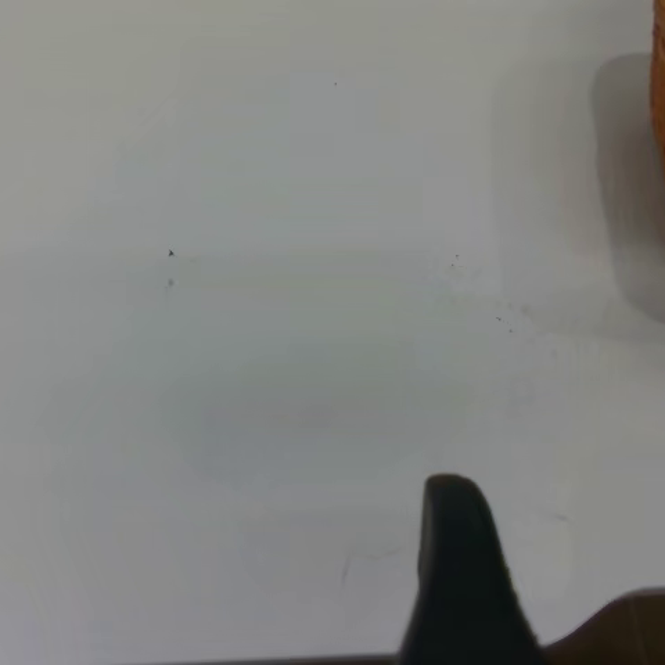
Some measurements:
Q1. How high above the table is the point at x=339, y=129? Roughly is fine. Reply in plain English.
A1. Relative to the table, the height of the point at x=339, y=129 is 0 mm.

